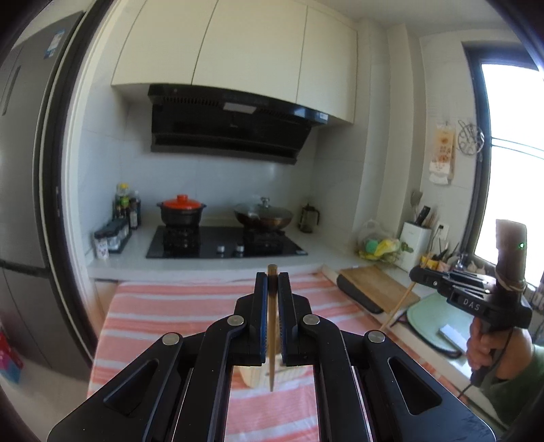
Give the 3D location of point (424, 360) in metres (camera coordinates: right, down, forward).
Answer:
(0.470, 0.411, 0.406)

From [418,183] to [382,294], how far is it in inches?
28.53

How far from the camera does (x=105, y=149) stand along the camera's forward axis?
69.8 centimetres

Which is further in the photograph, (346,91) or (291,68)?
(346,91)

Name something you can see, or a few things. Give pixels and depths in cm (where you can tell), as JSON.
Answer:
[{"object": "brown wooden chopstick", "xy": [271, 367]}, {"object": "cream utensil holder", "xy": [253, 376], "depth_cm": 35.0}]

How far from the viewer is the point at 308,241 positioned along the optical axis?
48.65 inches

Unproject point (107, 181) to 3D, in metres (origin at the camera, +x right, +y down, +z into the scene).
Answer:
(-0.793, -0.214, 0.786)

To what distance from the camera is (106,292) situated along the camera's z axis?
0.622 meters

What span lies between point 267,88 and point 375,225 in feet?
2.972

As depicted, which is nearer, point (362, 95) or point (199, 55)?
point (199, 55)

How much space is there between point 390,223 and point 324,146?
2.178ft

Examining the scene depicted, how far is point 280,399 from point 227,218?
1.114m

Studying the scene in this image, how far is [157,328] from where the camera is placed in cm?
47.6

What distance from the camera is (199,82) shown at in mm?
707

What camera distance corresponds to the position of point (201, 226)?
1.216 metres

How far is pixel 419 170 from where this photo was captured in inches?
37.25

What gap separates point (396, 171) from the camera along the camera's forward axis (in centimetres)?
98.7

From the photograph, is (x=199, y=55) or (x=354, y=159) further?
(x=354, y=159)
